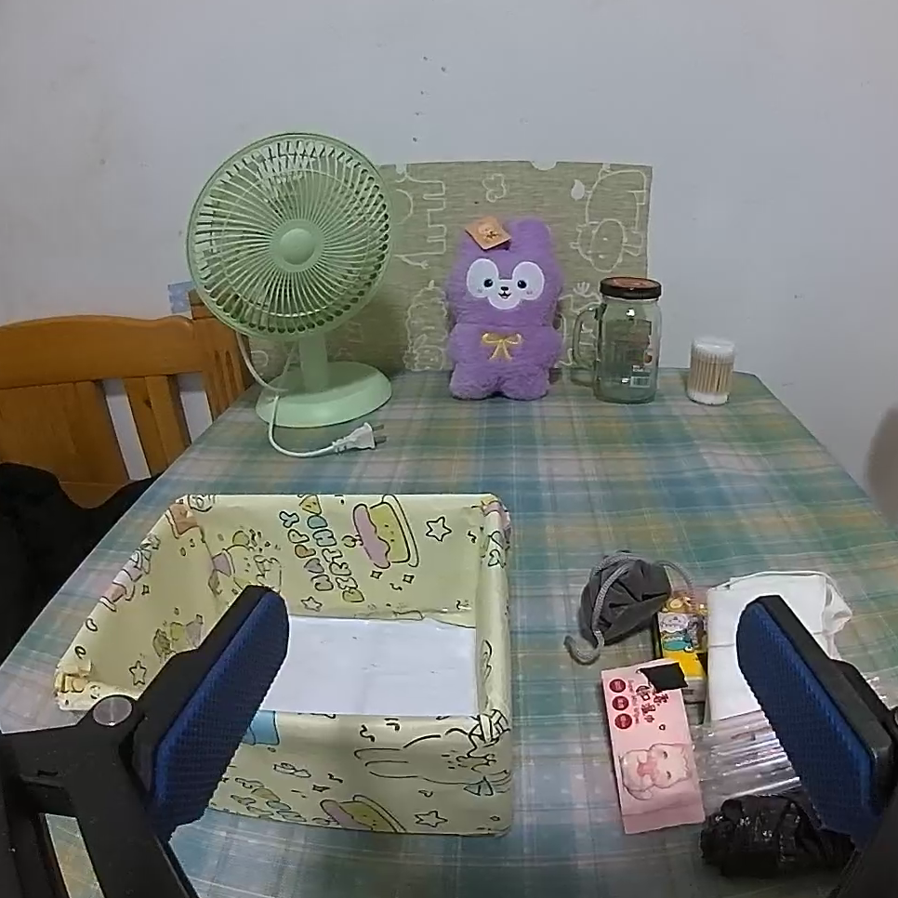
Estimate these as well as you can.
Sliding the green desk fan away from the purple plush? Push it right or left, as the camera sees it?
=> left
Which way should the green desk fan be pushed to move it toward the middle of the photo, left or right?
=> right
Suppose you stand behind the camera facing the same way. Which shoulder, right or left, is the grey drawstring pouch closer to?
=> right
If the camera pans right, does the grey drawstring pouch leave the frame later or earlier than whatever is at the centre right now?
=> later
